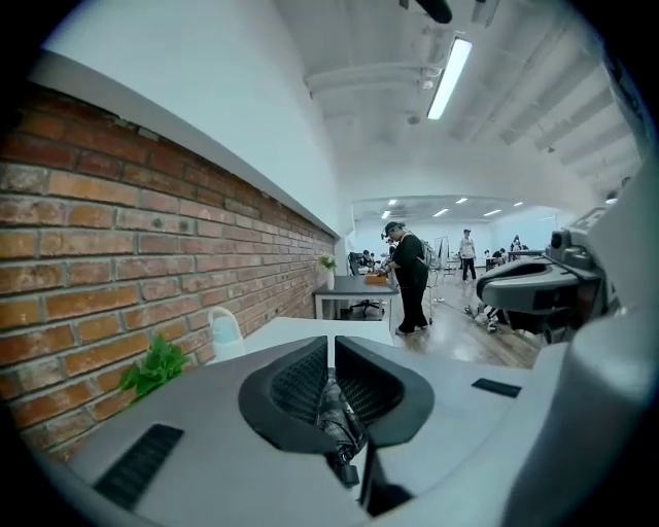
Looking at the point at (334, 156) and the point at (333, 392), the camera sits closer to the point at (333, 392).
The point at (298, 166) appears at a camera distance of 0.9 m.
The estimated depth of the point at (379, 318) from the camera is 2.6 m.
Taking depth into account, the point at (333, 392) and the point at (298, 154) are 1.2 m apart.
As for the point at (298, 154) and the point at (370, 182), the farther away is the point at (370, 182).
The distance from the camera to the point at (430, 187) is 2.6 m.
